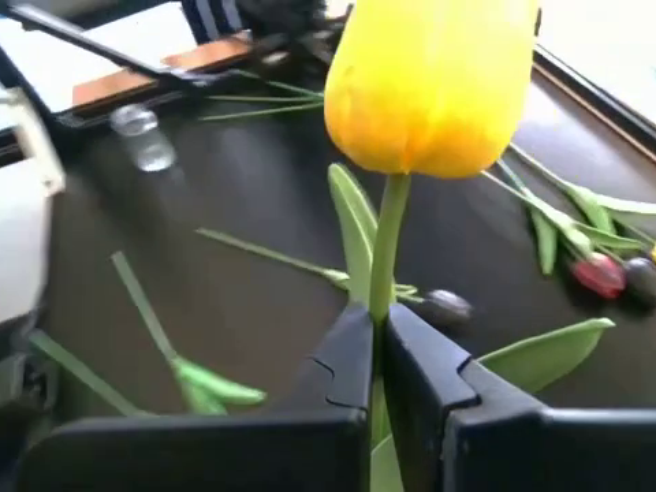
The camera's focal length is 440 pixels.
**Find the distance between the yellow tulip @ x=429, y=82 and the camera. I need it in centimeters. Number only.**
8.9

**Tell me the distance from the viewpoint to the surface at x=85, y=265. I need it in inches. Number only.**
21.7

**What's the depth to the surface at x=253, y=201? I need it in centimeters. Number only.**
57.5

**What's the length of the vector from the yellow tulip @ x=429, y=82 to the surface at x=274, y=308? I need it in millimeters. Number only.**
403

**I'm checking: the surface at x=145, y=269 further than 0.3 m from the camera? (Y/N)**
Y

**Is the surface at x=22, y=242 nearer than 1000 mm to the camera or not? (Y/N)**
Y

